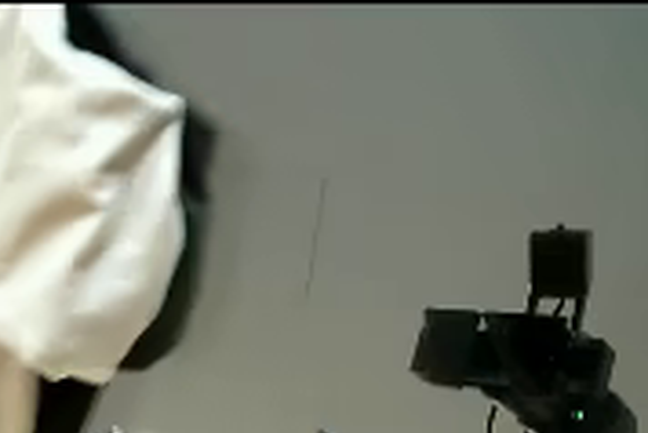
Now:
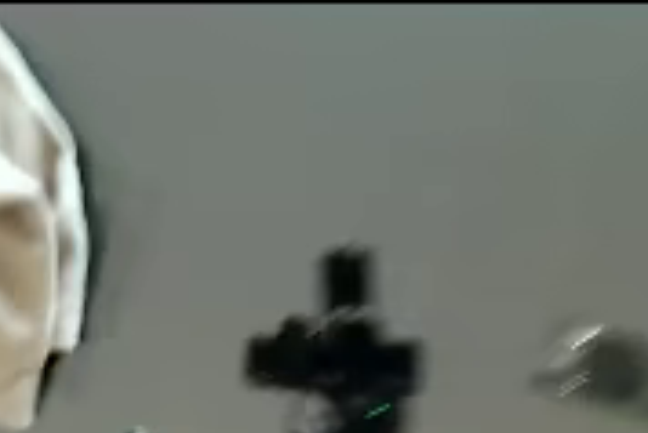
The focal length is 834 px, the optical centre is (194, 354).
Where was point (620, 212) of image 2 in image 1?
out of view
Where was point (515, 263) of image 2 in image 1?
out of view
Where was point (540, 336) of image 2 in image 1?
out of view
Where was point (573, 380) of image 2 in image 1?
out of view
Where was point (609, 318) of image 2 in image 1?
out of view
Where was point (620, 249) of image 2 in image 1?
out of view
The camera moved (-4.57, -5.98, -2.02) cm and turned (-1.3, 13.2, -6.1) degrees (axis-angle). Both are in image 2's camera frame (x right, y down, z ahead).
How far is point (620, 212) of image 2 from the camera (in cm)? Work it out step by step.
Match in image 1: out of view, so can't triangulate
Estimated depth ≈ 36.1 cm
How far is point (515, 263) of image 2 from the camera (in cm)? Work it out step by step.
Match in image 1: out of view, so can't triangulate
Estimated depth ≈ 36.7 cm
